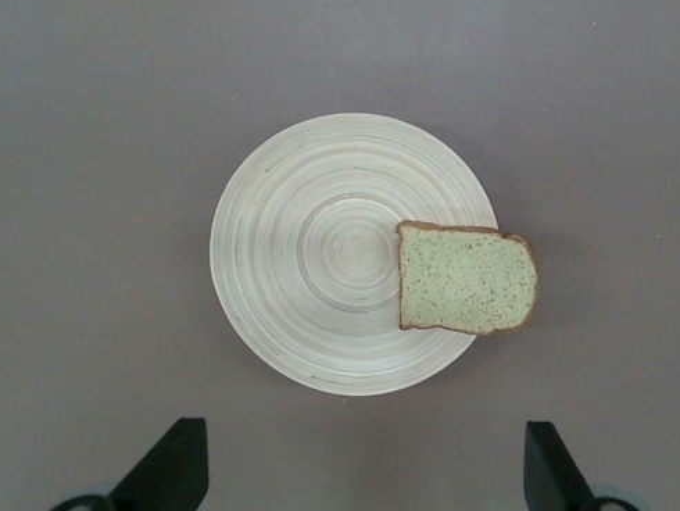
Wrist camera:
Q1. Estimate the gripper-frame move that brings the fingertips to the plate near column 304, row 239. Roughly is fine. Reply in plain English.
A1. That's 94mm left, 14mm up and 409mm forward.

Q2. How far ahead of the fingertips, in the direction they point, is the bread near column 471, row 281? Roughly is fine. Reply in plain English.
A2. It's 372mm.

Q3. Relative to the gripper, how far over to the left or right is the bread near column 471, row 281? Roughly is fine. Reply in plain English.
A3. 78mm right, roughly.

